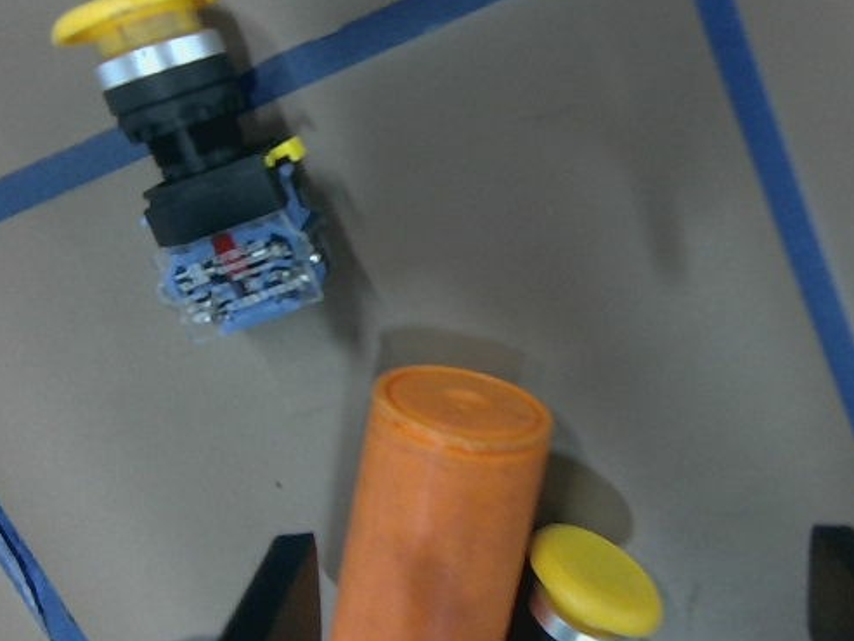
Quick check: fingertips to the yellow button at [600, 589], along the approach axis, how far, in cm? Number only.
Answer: 4.7
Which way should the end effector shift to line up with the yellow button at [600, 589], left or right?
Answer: right
